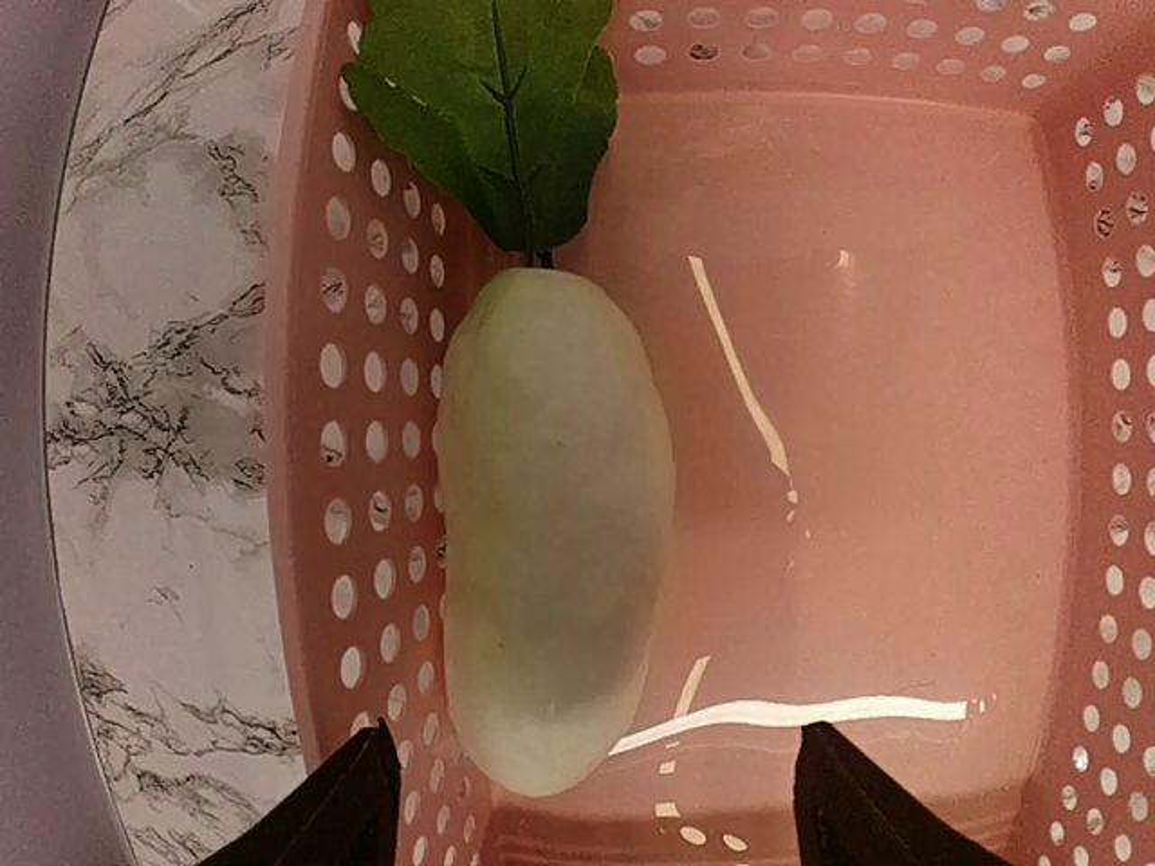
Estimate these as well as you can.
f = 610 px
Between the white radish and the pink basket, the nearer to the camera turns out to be the white radish.
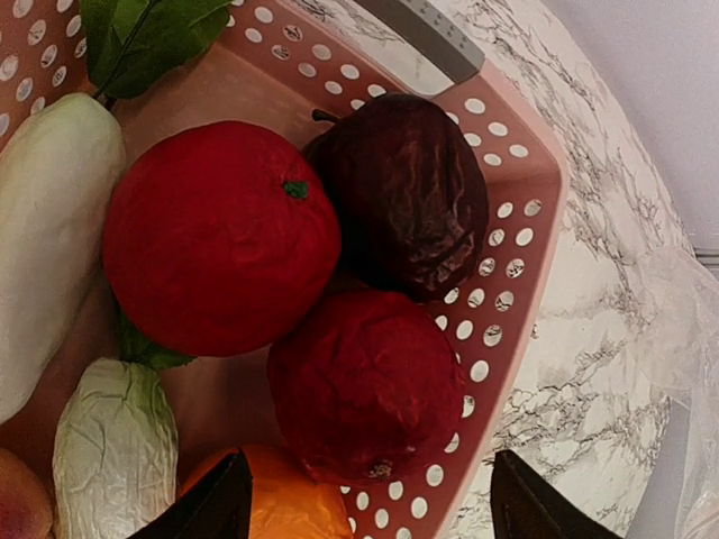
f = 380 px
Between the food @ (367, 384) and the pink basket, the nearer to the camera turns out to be the food.
